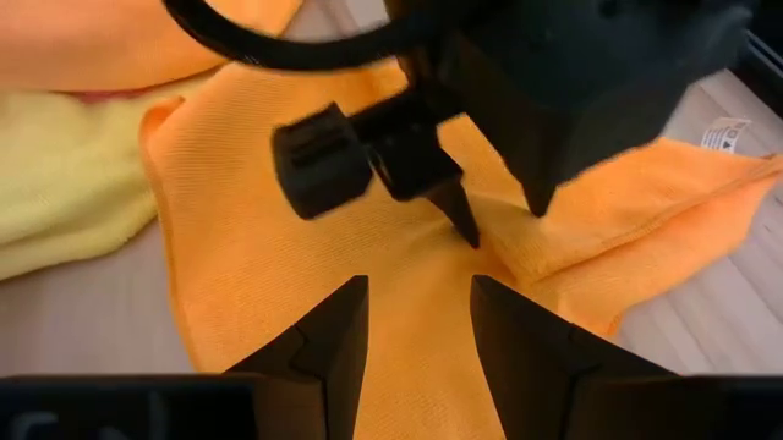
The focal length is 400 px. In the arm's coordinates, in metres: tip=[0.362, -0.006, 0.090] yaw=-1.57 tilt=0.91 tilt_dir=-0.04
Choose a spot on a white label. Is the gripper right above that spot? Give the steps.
White label: pixel (728, 132)
Spot straight below the gripper: (398, 367)
Gap right in the picture ≈ 0.254 m
Gap up in the picture ≈ 0.175 m
Picture right, in the arm's axes = (cos(yaw), sin(yaw)) = (cos(-1.57), sin(-1.57)) = (0.001, -1.000)
Picture up, in the arm's axes = (-sin(yaw), cos(yaw)) = (1.000, 0.001)
Move = gap right × picture right + gap up × picture up = 0.254 × (0.001, -1.000) + 0.175 × (1.000, 0.001) = (0.175, -0.254) m
Goal = tip + move = (0.362, -0.006) + (0.175, -0.254) = (0.537, -0.260) m
Length of the move = √(0.175² + (-0.254)²) = 0.308 m
Lined up (within 0.02 m)? 0.308 ≥ 0.02, so no
